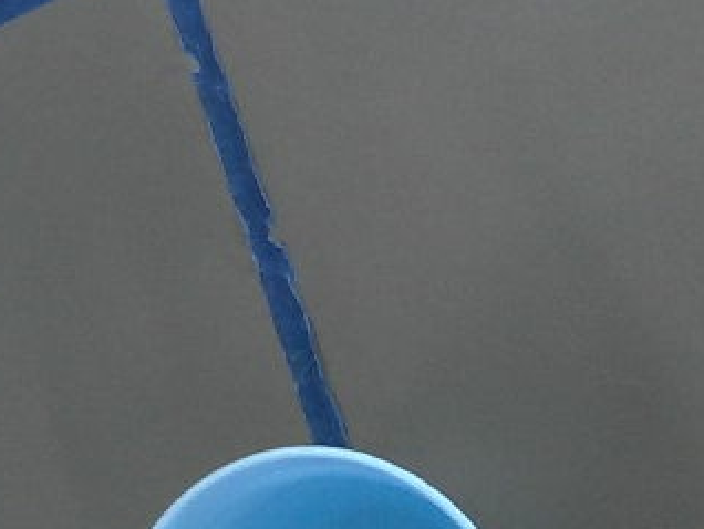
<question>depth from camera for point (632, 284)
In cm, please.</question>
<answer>26.6 cm</answer>
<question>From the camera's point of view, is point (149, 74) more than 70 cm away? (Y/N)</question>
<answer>N</answer>
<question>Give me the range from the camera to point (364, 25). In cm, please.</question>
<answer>29.2 cm</answer>
